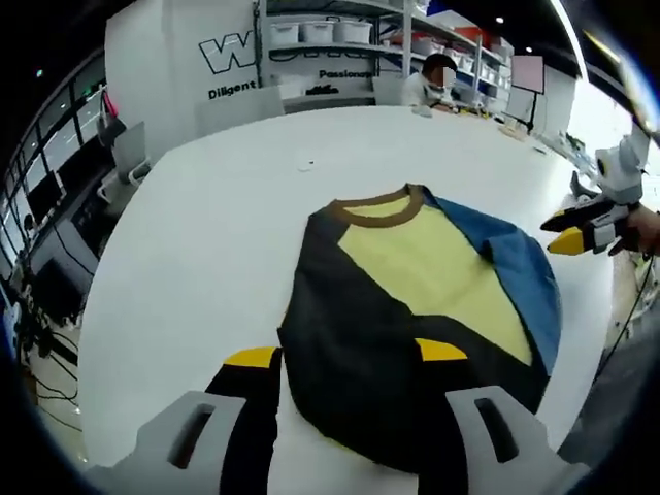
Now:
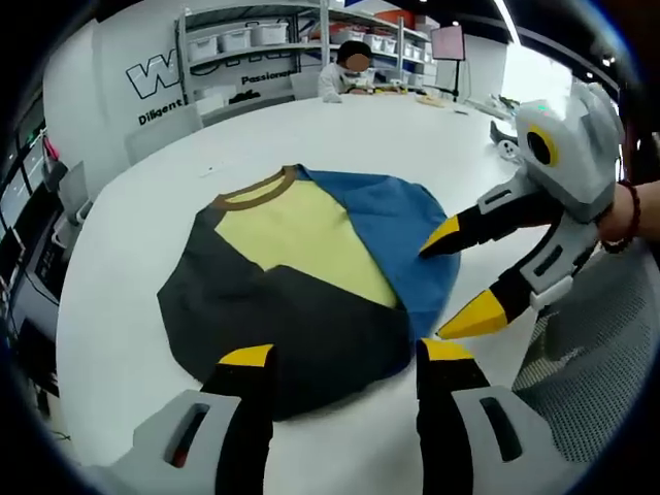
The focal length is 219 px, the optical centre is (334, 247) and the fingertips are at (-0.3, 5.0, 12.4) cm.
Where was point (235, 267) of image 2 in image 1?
[376, 303]
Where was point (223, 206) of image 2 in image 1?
[343, 217]
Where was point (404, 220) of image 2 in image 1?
[532, 279]
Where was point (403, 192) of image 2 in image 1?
[527, 246]
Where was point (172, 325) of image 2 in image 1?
[306, 375]
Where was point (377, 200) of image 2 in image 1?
[514, 253]
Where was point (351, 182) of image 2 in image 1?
[480, 222]
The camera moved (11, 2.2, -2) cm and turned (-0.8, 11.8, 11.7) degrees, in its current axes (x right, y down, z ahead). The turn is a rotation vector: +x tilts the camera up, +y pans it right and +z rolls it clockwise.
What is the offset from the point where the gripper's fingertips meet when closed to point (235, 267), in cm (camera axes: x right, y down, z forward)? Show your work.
Match in image 1: (376, 303)
Lens distortion: too large to triangulate
Depth by eye: about 21.0 cm
Right of the camera: about -10.3 cm
Down from the camera: about 2.1 cm
From the fingertips = (right, down, depth) - fingertips = (-10.3, 2.1, 21.0) - (-0.3, 5.0, 12.4) = (-10.0, -2.9, 8.6) cm
Between the fingers? no
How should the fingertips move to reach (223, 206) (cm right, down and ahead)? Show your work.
Match in image 1: (343, 217)
Lens distortion: too large to triangulate
Depth by eye: about 28.9 cm
Right of the camera: about -16.4 cm
Down from the camera: about -5.9 cm
From the fingertips = (right, down, depth) - fingertips = (-16.4, -5.9, 28.9) - (-0.3, 5.0, 12.4) = (-16.1, -10.9, 16.5) cm
Between the fingers? no
